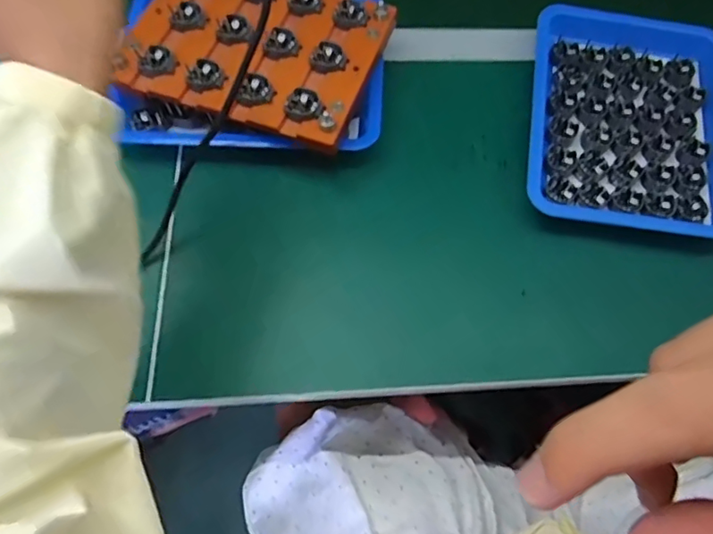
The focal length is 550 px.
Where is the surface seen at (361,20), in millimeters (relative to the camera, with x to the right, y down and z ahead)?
(5, -205, 459)

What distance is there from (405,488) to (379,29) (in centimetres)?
40.1

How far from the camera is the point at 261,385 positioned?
19.14 inches

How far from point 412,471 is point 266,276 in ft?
0.731

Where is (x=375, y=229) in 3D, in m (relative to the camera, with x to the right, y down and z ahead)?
(0.018, -0.033, 0.474)

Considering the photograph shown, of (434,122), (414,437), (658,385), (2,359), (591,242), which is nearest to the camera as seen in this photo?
(658,385)

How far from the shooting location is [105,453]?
28.6cm

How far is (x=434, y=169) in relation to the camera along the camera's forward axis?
0.464 metres

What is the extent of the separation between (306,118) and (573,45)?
25.7 cm

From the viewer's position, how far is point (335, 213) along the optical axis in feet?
1.561

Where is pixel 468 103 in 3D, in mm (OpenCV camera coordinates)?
(98, -143, 471)

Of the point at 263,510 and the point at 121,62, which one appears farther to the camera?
the point at 263,510

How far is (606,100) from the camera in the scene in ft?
1.509

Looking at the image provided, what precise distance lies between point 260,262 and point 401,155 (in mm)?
151

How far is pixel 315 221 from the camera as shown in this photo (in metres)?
0.480

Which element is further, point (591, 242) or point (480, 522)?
point (480, 522)

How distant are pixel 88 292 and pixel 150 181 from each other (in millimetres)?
213

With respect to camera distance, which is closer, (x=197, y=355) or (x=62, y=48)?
(x=62, y=48)

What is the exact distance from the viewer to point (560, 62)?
0.478 meters

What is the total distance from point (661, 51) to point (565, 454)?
0.492 metres

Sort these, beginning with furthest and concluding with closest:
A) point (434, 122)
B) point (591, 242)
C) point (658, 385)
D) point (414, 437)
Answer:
point (414, 437), point (434, 122), point (591, 242), point (658, 385)

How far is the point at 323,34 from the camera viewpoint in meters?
0.458

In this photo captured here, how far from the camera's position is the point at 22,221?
0.257 m
